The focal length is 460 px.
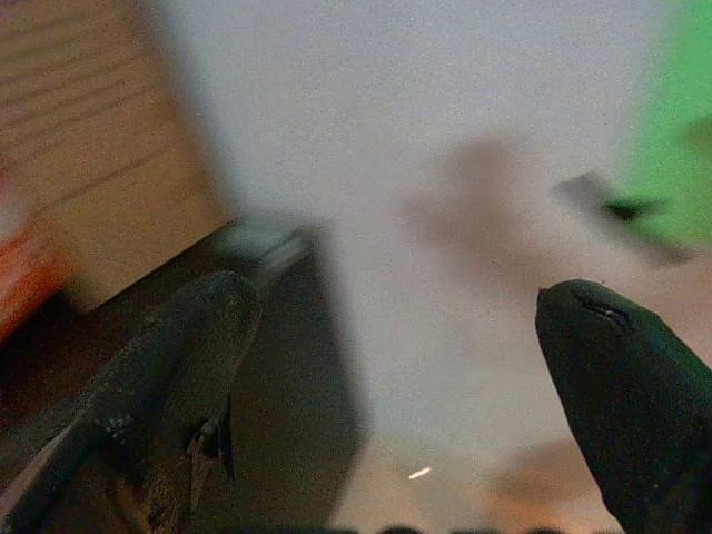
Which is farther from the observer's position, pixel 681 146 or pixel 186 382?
pixel 681 146

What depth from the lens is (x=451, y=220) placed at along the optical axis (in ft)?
1.601

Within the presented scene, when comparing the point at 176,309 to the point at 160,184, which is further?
the point at 160,184

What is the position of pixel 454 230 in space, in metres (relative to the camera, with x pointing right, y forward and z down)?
(0.110, 0.496, -0.044)

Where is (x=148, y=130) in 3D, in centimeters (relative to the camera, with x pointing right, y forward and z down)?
(-20.5, 44.7, -14.0)

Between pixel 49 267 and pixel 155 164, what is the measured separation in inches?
5.94

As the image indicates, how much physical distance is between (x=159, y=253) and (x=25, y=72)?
20.6 cm

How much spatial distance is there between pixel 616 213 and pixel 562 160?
0.071 meters

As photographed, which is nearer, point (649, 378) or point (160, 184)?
point (649, 378)

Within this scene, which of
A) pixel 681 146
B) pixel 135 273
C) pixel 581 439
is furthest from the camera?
pixel 135 273

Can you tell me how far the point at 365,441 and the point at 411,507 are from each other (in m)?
0.142

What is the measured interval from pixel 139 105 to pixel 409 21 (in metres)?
0.265

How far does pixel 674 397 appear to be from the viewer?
0.063 m

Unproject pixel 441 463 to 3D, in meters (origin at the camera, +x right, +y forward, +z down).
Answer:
(0.161, 0.835, 0.357)

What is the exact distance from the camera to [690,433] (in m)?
0.060

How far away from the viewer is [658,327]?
73mm

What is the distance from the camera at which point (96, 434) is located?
0.184ft

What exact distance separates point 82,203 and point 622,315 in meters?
0.466

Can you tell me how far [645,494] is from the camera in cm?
6.8

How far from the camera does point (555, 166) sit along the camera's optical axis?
400mm

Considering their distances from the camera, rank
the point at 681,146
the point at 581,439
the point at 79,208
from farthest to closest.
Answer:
the point at 79,208 > the point at 681,146 > the point at 581,439

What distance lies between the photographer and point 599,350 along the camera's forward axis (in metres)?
0.077

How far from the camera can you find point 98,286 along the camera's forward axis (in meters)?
0.464
